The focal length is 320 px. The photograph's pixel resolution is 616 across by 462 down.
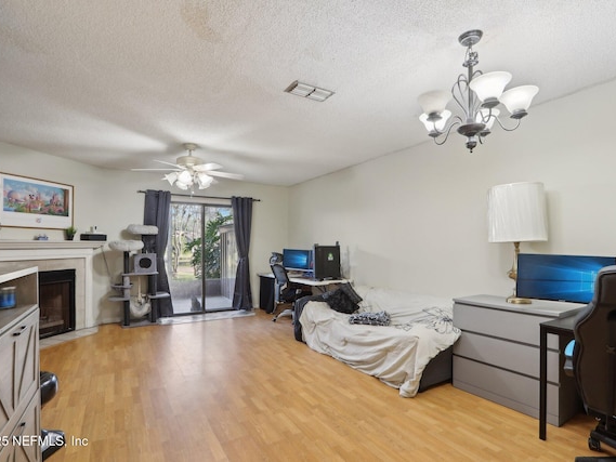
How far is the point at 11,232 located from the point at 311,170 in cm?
413

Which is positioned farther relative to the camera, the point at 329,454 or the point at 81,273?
the point at 81,273

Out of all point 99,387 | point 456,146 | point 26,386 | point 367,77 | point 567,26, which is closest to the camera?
point 26,386

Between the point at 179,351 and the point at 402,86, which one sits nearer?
the point at 402,86

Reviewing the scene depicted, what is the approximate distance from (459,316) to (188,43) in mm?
2951

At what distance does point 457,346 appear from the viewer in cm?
287

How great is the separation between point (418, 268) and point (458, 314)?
1.11 m

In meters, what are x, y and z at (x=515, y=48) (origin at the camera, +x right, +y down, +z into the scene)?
(1.30, -1.14, 1.99)

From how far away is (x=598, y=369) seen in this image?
152 centimetres

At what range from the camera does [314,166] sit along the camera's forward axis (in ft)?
16.8

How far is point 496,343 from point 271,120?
2811 millimetres

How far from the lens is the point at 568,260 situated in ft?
7.72

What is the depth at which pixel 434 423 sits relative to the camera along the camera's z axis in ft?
7.41

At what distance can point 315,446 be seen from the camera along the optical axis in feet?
6.65

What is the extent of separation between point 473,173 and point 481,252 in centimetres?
83

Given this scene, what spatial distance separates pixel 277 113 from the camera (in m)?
3.02

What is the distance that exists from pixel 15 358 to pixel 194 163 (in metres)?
2.75

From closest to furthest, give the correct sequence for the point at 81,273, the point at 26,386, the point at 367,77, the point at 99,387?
the point at 26,386, the point at 367,77, the point at 99,387, the point at 81,273

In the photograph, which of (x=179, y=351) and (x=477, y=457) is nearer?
(x=477, y=457)

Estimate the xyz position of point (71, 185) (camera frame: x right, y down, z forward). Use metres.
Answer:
(-3.46, -0.67, 4.84)

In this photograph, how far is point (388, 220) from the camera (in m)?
4.41

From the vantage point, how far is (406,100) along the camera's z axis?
2.73m

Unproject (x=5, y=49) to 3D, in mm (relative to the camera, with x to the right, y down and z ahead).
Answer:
(-1874, -1130, 2055)
